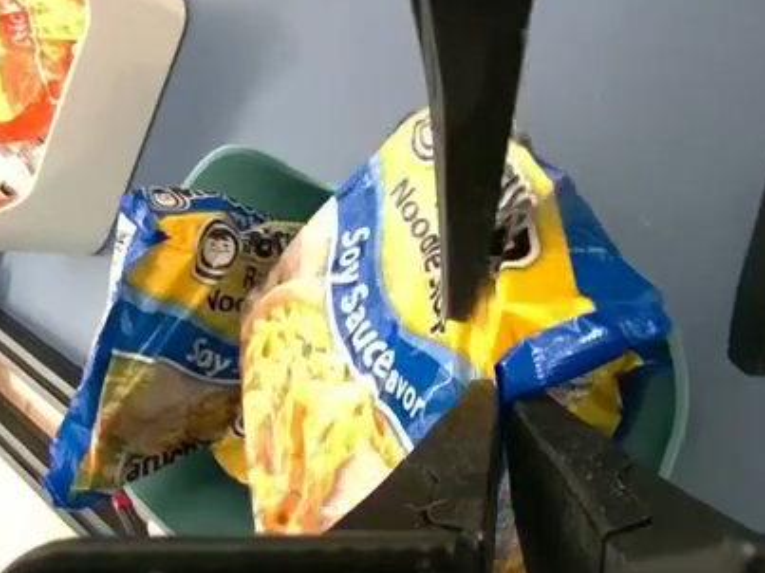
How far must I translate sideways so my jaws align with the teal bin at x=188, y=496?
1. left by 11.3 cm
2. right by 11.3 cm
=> 1
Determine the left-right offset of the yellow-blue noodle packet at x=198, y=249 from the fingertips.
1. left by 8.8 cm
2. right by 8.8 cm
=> 1
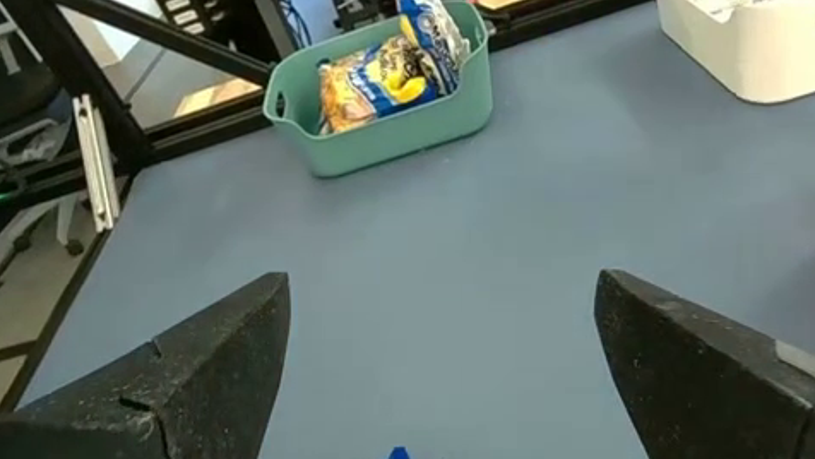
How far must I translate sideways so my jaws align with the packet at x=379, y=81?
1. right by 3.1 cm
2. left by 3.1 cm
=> 2
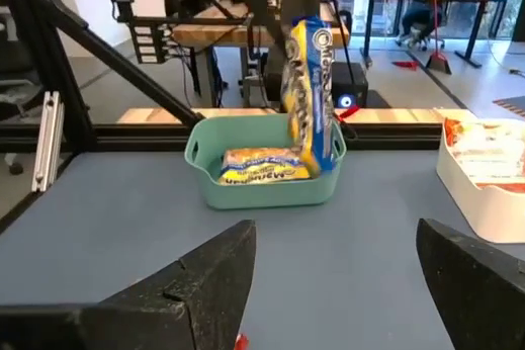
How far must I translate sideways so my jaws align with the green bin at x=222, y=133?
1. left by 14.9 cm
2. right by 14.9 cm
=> 1
